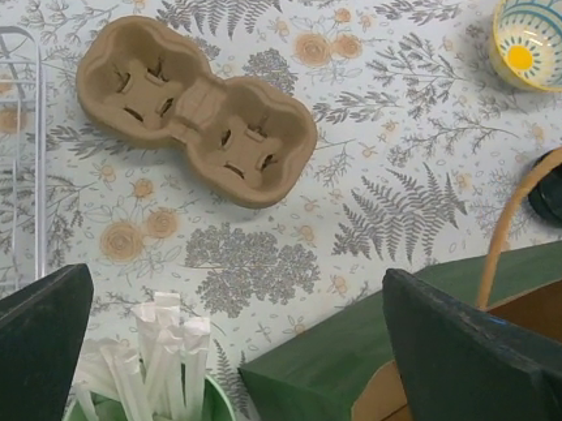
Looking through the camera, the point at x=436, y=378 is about one hundred eleven millimetres away.
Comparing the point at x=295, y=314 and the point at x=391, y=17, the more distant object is the point at x=391, y=17.
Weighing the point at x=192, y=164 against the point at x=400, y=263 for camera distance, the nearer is the point at x=192, y=164.
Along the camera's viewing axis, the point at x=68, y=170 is four hundred seventy-five millimetres out.
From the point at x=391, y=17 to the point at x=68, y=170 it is three hundred ninety-two millimetres.
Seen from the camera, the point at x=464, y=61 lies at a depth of six hundred millimetres.
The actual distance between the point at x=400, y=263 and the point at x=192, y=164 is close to two hundred thirty-five millimetres.
